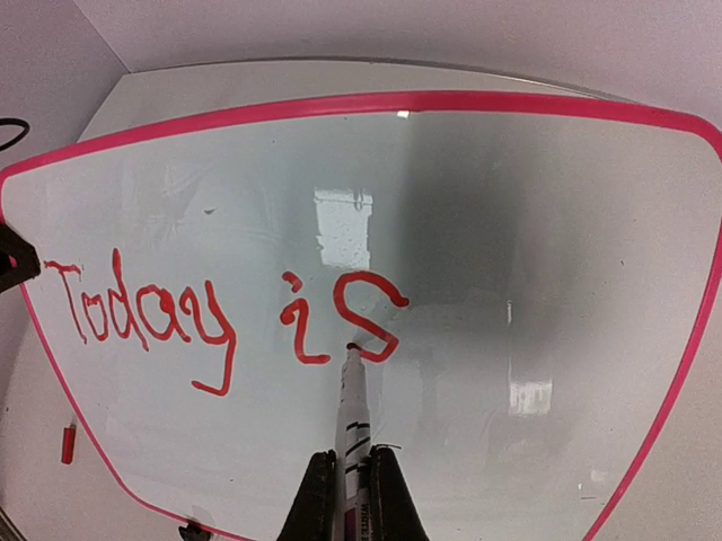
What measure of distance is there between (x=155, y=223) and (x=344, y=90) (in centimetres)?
34.0

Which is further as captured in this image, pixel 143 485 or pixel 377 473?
pixel 143 485

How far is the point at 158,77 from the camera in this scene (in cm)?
52.5

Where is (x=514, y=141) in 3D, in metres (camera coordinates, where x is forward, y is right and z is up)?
(0.101, 0.047, 0.038)

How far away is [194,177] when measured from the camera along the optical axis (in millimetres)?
128

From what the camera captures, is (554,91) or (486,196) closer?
(486,196)

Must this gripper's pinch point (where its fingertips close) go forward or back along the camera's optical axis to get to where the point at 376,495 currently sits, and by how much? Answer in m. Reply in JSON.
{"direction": "back", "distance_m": 0.021}

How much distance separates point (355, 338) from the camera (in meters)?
0.141

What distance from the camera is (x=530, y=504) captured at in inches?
6.39

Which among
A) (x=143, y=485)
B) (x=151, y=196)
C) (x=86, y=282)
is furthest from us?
(x=143, y=485)

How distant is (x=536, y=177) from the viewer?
0.342ft

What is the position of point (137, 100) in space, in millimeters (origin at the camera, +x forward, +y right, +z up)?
(513, -346, 274)

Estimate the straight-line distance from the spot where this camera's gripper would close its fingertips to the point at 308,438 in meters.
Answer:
0.085

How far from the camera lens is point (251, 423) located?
0.577 ft

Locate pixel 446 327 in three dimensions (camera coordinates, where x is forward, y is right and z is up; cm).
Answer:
(13.1, 3.2, -1.9)

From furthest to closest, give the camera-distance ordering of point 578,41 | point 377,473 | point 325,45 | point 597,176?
point 325,45
point 578,41
point 597,176
point 377,473

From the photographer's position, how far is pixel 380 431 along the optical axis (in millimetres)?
159

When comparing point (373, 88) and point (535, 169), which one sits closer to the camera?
point (535, 169)

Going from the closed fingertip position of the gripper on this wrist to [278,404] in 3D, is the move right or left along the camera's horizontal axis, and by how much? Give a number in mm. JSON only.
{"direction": "left", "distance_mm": 33}

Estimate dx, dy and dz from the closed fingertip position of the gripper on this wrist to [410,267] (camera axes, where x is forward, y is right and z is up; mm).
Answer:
(32, 19, 54)

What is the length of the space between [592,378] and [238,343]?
0.144m

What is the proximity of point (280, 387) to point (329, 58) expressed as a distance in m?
0.467

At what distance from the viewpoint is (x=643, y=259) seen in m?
0.105

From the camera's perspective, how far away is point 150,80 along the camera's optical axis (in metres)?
0.529

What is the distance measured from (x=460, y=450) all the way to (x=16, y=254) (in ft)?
0.839

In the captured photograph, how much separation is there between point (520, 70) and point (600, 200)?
387mm

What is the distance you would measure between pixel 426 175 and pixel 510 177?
25mm
